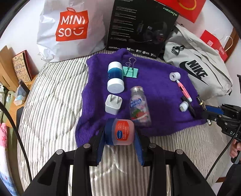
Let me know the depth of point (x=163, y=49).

31 cm

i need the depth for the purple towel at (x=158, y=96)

23 cm

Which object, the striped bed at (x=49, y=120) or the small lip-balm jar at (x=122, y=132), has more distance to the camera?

the striped bed

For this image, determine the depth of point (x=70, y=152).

7 cm

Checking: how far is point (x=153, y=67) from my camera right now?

26 cm

